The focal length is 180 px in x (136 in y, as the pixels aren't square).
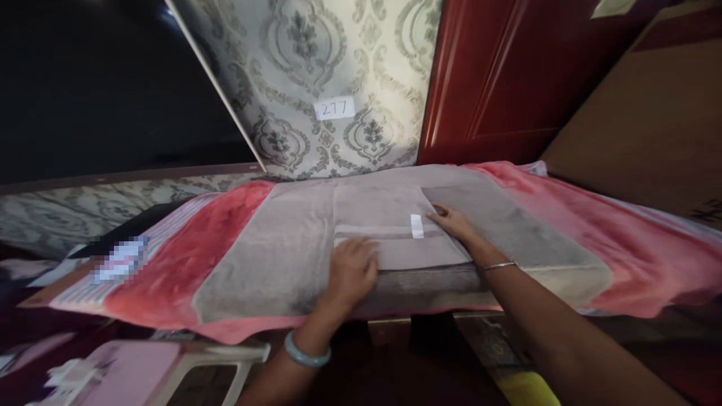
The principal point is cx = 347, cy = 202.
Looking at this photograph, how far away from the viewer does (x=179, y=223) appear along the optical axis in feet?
2.015

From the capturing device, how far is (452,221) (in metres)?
0.411

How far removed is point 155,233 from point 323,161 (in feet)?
2.166

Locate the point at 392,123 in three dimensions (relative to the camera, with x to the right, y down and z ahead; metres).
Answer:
(0.159, -0.368, 0.637)

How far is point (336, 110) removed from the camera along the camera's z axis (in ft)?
1.963

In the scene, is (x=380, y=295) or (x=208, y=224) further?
(x=208, y=224)

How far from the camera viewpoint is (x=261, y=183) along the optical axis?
0.711m

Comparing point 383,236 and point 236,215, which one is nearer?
point 383,236

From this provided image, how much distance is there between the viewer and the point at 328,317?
0.853 feet

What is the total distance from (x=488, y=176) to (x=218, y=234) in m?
0.896

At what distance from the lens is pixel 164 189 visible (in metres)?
0.830

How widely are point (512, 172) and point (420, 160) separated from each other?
0.305 m

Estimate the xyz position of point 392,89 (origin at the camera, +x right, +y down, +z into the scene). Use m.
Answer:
(0.136, -0.457, 0.557)

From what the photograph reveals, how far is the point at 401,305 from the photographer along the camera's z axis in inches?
15.50

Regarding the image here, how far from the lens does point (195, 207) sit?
0.702 m

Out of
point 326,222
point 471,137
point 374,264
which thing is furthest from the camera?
point 471,137

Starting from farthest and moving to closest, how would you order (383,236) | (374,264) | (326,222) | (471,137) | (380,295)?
(471,137), (326,222), (383,236), (380,295), (374,264)

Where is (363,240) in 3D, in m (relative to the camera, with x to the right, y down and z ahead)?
(0.030, 0.094, 0.343)

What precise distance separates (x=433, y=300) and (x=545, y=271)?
8.77 inches

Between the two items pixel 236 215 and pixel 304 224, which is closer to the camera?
pixel 304 224

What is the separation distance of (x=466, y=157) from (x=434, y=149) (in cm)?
14.6

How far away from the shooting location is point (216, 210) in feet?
2.009

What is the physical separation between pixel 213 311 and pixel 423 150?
0.868 metres
